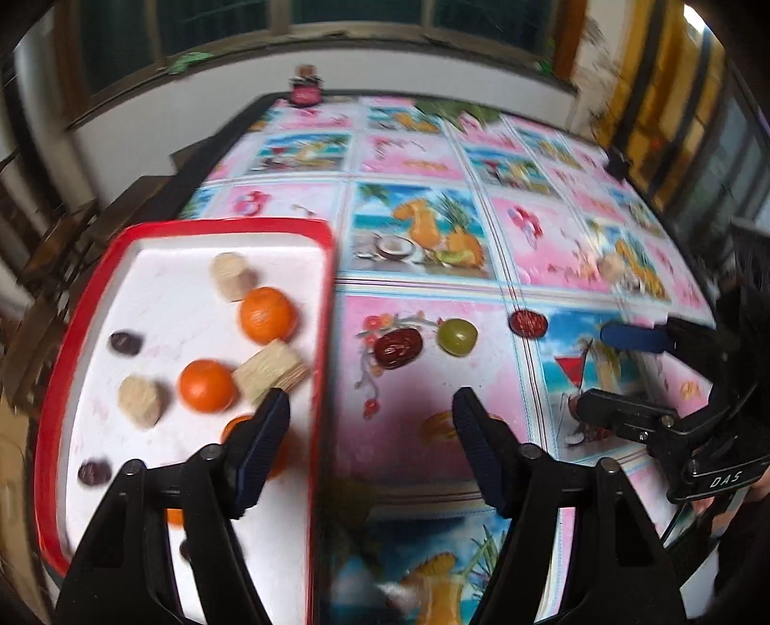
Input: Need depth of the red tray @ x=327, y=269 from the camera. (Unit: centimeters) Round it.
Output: 19 centimeters
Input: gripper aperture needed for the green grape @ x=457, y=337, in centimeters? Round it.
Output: 3 centimeters
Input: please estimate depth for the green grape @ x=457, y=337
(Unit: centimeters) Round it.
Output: 18 centimeters
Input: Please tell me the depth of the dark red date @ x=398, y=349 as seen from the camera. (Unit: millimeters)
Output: 177 millimeters
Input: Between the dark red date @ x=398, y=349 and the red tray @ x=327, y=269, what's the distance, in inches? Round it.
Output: 3 inches
